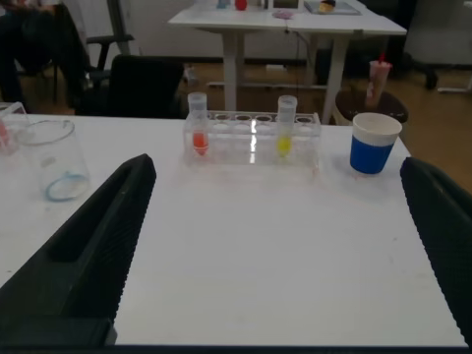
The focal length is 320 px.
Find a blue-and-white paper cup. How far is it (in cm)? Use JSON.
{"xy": [378, 128], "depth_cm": 51.8}
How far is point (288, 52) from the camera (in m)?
3.351
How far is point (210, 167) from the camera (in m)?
0.577
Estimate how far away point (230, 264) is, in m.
0.409
